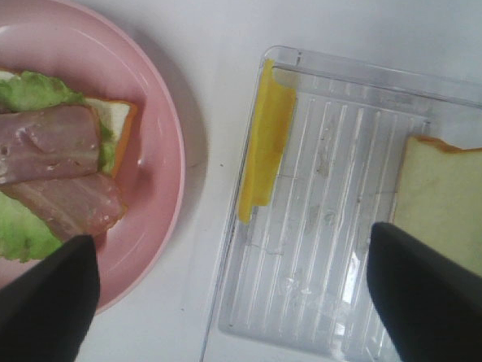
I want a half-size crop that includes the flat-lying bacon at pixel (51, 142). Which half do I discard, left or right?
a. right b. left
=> a. right
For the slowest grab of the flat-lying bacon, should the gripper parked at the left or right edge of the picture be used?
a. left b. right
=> b. right
